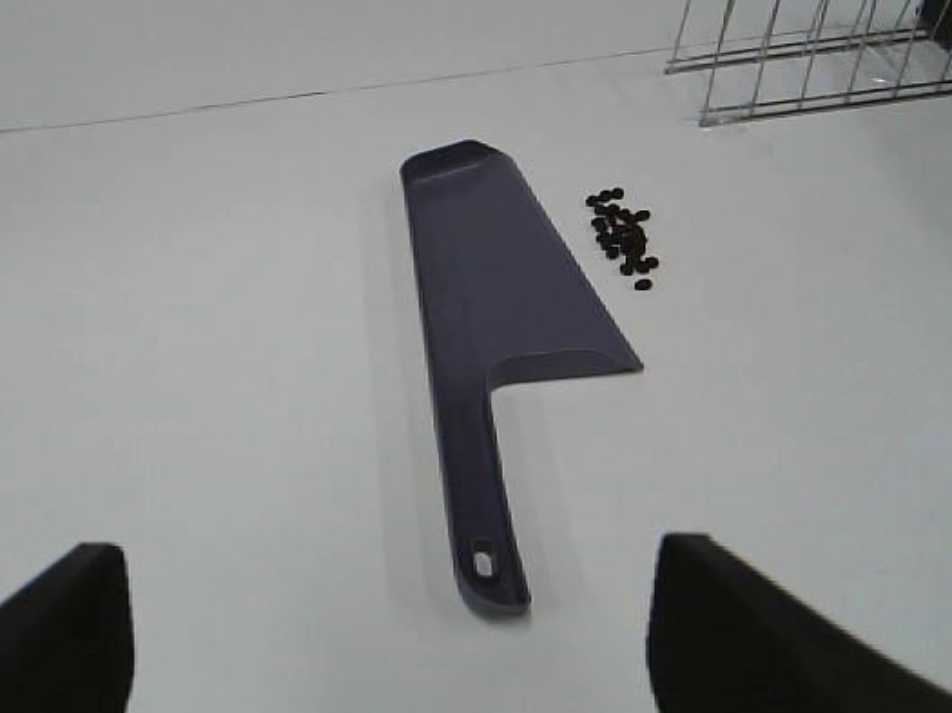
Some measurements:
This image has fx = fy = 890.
Should someone push the beans leftward, as the camera sees it, to bring it within the gripper's reach? Yes
Looking at a transparency of this image from its reverse side, is the beans to the right or left? Left
If the gripper moved sideways into the dustpan, which side of the gripper, left or right, would trail behind the contact, as the camera sees it? Left
Answer true or false: in the wrist camera view, the gripper is to the right of the dustpan. False
